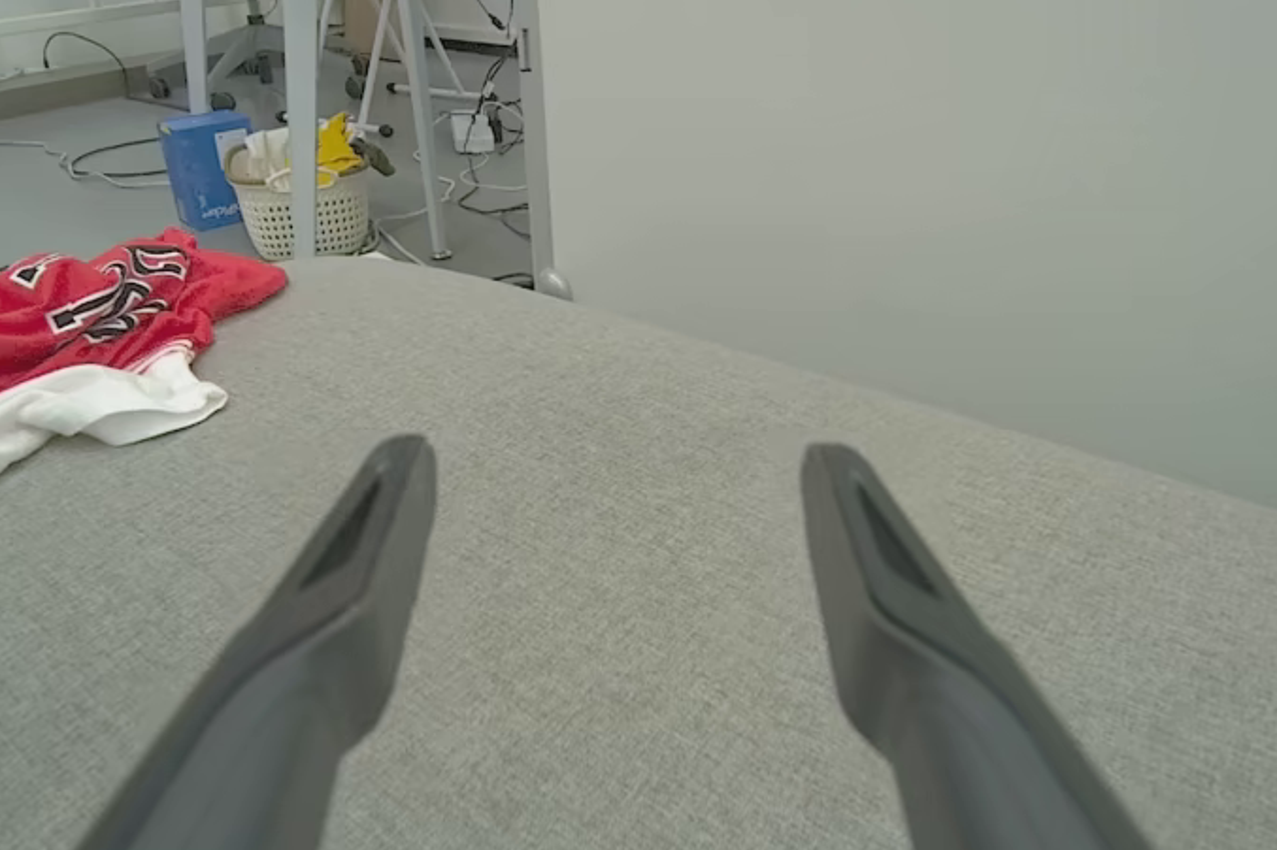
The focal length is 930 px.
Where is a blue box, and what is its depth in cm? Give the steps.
Pixel: (197, 136)
Edges: (203, 114), (218, 226)
Span in pixels = √((218 − 203)² + (226 − 114)²) = 113 px
Actual span ≈ 20.7 cm
Depth = focal length × actual span ÷ span in pixels = 930 × 20.7 ÷ 113 = 170.4 cm
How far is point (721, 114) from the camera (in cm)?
67.0
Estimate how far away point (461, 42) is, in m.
3.225
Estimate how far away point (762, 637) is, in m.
0.266
